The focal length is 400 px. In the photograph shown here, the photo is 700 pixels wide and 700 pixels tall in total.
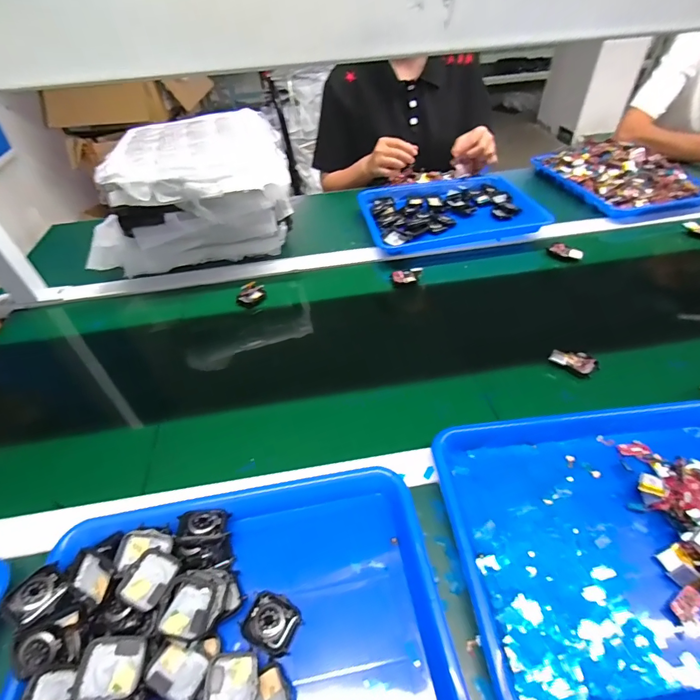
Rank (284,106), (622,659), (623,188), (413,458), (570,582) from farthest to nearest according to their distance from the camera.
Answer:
1. (284,106)
2. (623,188)
3. (413,458)
4. (570,582)
5. (622,659)

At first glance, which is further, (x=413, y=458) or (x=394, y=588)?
(x=413, y=458)

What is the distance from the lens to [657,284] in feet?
3.881

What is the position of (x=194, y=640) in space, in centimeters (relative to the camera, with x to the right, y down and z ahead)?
(-12.0, 22.4, 30.7)

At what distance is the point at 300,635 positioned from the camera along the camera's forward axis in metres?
0.331

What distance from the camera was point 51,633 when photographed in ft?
0.989

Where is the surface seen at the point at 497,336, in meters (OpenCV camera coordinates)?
(0.562, -0.052, 1.511)

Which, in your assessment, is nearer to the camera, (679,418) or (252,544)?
(252,544)

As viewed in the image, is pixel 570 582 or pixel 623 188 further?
pixel 623 188

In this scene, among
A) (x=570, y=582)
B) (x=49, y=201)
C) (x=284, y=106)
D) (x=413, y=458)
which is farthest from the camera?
(x=49, y=201)

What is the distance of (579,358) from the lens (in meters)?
0.521

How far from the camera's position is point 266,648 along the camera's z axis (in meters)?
0.315

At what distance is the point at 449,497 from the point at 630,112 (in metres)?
1.147

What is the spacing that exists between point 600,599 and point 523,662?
0.086m

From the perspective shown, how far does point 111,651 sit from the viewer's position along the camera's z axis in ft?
0.979

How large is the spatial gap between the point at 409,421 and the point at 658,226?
1.936ft

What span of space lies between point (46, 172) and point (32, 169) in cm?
5.7

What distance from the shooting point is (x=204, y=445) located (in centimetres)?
55.1

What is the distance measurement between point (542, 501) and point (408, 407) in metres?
0.325

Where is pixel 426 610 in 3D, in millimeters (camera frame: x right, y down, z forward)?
(62, 211, 322)

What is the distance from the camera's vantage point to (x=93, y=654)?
0.963 feet

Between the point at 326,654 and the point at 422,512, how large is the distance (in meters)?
0.147

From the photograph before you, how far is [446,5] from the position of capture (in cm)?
18.2
